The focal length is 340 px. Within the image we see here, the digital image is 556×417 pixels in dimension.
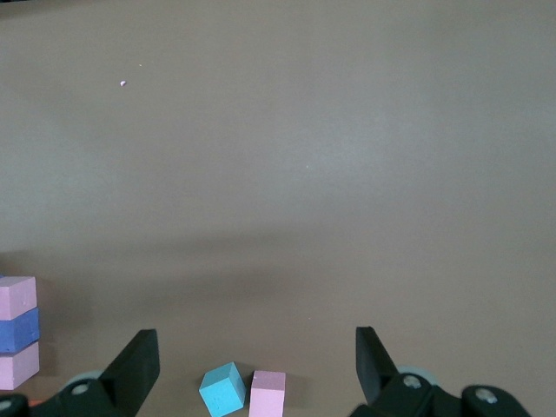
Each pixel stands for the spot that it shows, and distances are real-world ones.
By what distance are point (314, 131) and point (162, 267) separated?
1.247 feet

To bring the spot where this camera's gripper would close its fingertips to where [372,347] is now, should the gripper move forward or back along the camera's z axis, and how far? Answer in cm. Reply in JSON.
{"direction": "back", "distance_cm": 3.7}

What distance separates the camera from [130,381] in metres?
0.121

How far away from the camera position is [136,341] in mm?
131

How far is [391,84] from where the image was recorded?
594 millimetres

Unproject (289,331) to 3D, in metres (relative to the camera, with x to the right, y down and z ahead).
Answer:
(0.018, 0.229, 0.634)

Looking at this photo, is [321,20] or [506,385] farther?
[506,385]

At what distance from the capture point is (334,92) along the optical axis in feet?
1.962

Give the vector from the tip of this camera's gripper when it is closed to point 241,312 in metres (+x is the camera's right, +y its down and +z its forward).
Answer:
(-0.062, 0.133, 0.470)

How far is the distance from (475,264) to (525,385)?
25.1 cm

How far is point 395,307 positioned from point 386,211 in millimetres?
182

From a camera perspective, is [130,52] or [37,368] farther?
[37,368]

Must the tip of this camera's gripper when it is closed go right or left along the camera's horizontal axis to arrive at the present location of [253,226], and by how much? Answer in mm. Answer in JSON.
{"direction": "left", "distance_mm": 39}

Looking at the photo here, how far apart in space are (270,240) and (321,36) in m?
0.375

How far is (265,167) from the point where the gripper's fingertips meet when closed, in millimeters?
469

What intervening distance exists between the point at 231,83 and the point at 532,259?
2.075 ft

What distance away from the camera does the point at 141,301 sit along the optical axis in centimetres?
64.1

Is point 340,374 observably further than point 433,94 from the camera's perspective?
Yes

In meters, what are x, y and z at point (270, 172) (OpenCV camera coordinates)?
(-0.018, -0.068, 0.613)

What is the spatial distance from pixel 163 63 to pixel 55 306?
50.8cm

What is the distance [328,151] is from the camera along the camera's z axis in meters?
0.606

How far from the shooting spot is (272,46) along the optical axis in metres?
0.596

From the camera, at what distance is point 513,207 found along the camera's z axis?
1.974ft

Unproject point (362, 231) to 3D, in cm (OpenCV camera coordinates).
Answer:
(15.1, 3.9, 61.5)

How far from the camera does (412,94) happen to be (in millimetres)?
593
